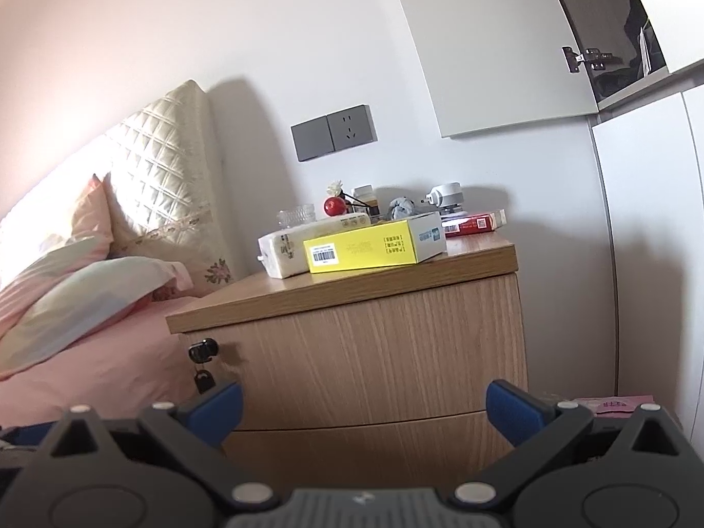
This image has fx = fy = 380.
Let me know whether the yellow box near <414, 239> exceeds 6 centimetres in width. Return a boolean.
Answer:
false
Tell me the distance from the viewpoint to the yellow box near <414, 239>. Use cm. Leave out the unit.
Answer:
33.6
